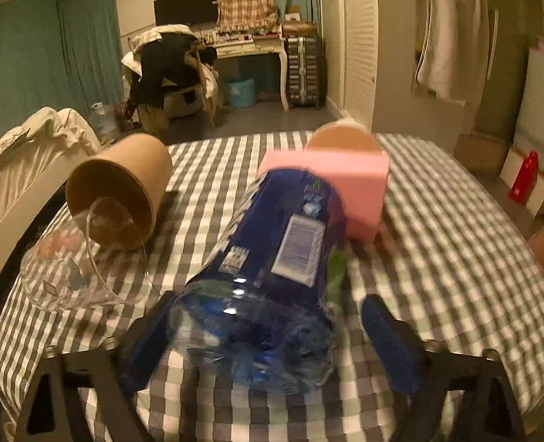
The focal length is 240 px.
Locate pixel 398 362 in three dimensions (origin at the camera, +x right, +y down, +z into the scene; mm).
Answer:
(45, 50, 66)

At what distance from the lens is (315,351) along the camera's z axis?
75mm

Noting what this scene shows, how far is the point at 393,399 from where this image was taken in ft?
0.295

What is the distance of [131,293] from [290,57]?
86.48 inches

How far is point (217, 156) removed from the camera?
0.979 feet

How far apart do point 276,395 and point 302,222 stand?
90 mm

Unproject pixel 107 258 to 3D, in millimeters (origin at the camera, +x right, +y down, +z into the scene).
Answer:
(-138, 31, 167)

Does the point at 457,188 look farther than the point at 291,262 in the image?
Yes

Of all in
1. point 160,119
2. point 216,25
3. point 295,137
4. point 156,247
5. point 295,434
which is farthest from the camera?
point 216,25

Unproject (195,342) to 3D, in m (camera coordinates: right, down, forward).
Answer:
(-0.028, 0.044, 0.077)

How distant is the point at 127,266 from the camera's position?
0.551 feet

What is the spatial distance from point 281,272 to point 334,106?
2101 millimetres

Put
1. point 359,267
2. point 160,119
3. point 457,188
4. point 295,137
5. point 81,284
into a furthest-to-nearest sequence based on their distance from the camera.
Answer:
point 160,119, point 295,137, point 457,188, point 359,267, point 81,284

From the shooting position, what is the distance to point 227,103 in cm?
230.6

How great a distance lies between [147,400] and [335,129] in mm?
234

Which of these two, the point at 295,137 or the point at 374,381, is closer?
the point at 374,381

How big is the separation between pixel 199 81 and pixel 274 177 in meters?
1.775

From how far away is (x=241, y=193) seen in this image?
23.3cm

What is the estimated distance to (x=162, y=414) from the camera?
88mm

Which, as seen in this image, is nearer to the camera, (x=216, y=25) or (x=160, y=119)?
(x=160, y=119)

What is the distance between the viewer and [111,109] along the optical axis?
1976 millimetres

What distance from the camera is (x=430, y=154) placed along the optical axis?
29.3 cm

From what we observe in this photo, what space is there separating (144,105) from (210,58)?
23.84 inches
